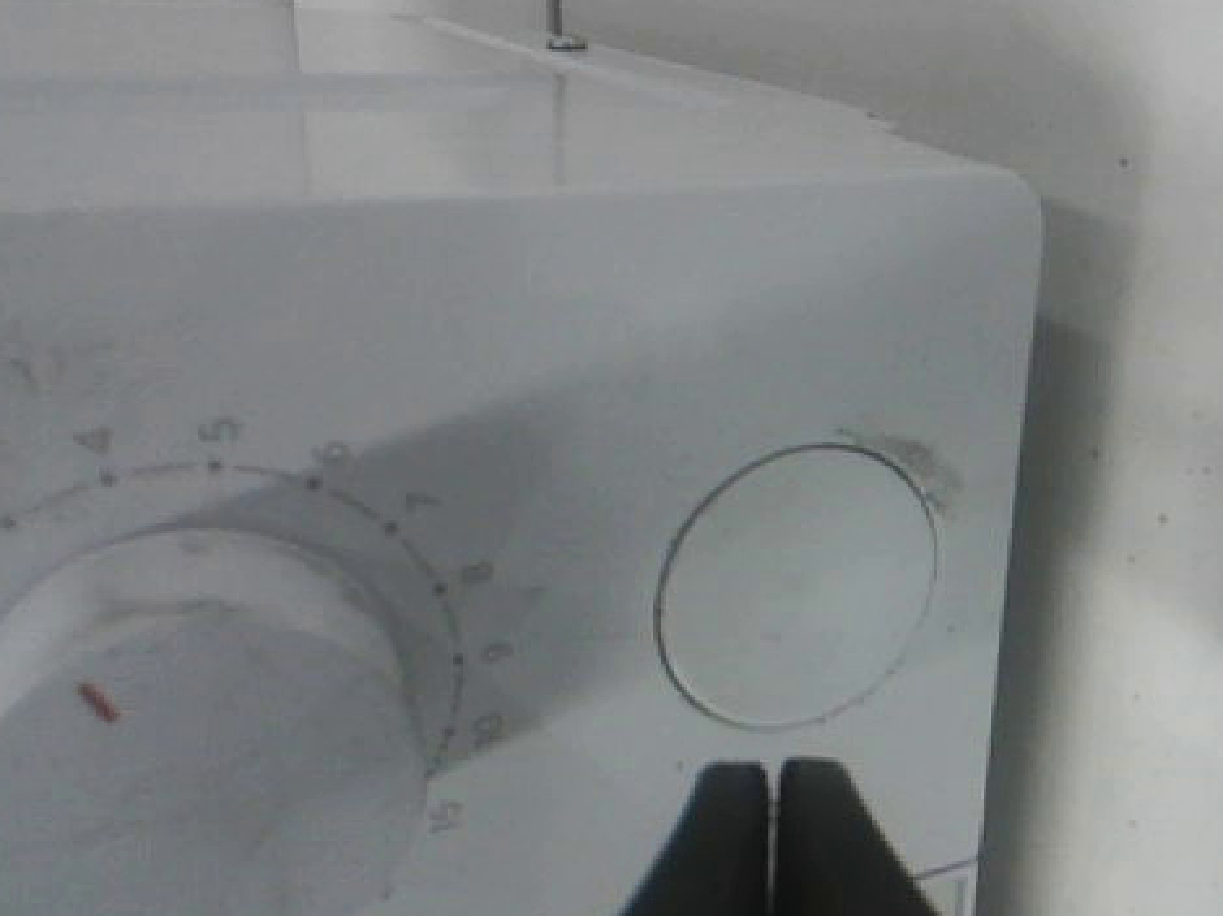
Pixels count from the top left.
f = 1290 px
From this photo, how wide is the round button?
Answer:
36 mm
